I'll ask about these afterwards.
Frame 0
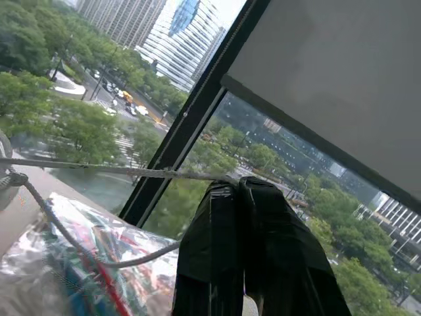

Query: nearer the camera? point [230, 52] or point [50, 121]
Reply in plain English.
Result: Point [230, 52] sits closer.
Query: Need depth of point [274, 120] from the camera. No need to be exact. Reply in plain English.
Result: It's about 748 millimeters away.
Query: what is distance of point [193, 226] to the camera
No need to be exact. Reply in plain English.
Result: Roughly 69 millimeters from the viewpoint.
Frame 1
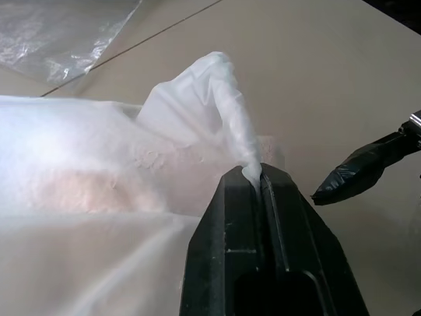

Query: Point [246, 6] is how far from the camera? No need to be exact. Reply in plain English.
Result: 401 millimeters, roughly.
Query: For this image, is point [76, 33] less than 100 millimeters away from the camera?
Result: No.
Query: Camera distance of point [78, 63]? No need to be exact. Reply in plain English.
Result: Roughly 274 millimeters.
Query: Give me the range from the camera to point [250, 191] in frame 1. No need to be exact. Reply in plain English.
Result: 74 millimeters or so.
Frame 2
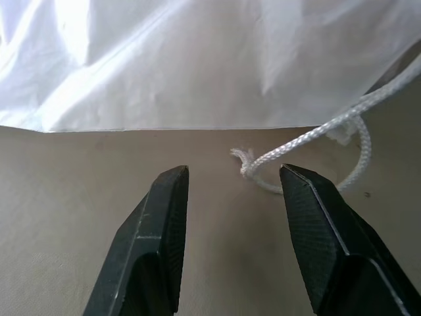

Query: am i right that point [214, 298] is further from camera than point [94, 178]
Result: No.
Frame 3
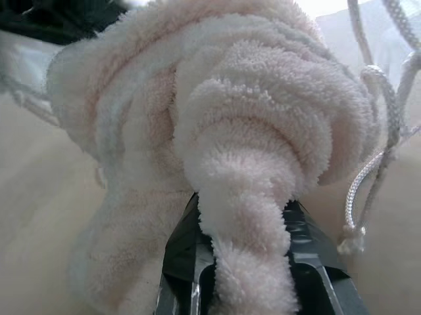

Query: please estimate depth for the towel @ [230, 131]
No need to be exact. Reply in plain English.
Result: Somewhere near 63 millimeters.
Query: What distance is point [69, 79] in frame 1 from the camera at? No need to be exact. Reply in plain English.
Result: Its depth is about 259 millimeters.
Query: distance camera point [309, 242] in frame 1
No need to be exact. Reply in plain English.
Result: Roughly 61 millimeters from the viewpoint.
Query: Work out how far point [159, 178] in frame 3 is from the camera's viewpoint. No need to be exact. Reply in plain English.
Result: Close to 98 millimeters.
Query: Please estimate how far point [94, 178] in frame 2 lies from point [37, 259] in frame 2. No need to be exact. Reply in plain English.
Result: About 45 millimeters apart.
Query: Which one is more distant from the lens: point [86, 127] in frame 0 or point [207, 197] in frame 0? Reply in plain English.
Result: Point [86, 127] in frame 0 lies farther out.
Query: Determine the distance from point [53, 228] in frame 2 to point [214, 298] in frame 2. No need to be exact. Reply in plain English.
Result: About 83 millimeters apart.
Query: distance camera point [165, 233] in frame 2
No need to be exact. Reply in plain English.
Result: Roughly 63 millimeters.
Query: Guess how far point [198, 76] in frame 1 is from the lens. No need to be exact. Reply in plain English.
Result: About 120 millimeters.
